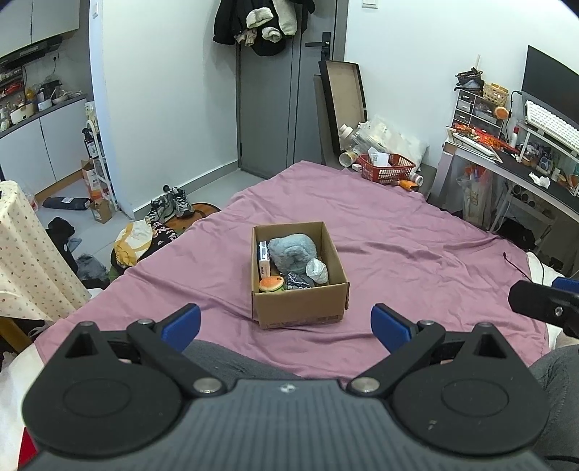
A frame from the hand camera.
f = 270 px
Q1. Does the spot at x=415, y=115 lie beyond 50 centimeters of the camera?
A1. yes

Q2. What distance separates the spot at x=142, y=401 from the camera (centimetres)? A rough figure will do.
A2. ~5 centimeters

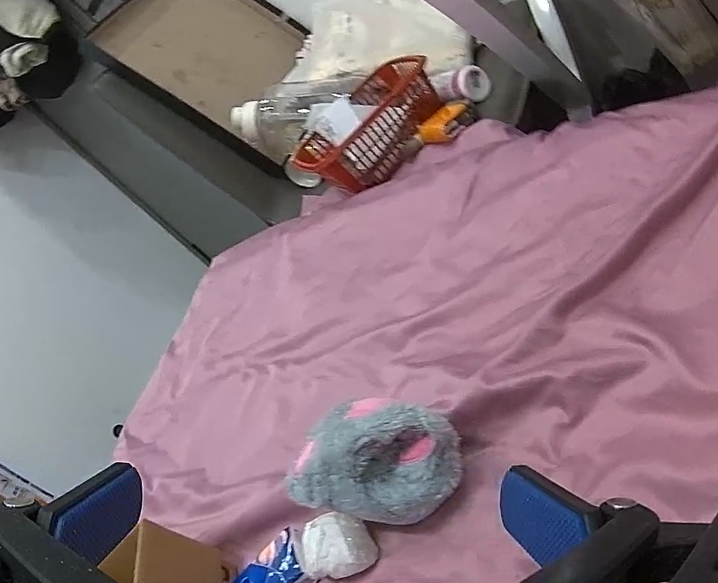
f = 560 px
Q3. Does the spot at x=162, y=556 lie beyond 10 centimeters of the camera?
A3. yes

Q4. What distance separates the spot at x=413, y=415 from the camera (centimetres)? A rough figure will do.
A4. ~29 centimeters

